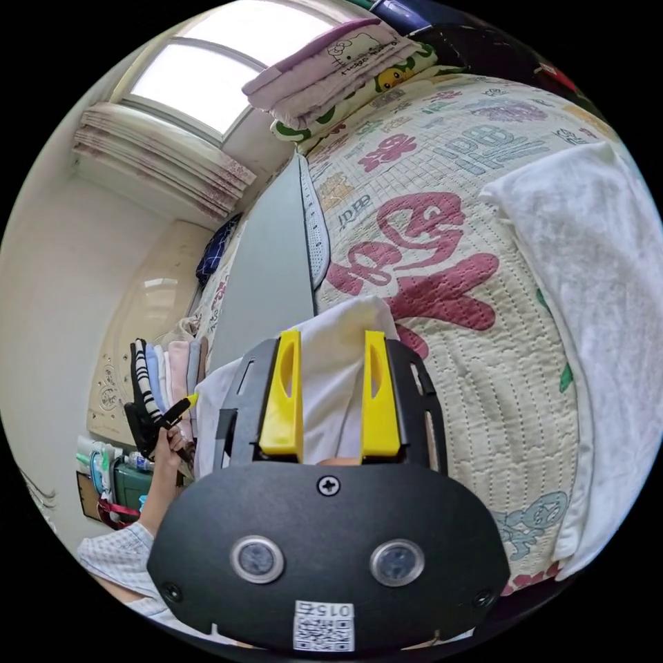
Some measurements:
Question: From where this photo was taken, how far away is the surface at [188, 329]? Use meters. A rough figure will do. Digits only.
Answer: 1.2

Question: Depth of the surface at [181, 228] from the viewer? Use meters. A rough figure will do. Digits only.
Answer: 1.9

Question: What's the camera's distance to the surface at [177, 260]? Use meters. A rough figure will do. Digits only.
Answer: 1.8

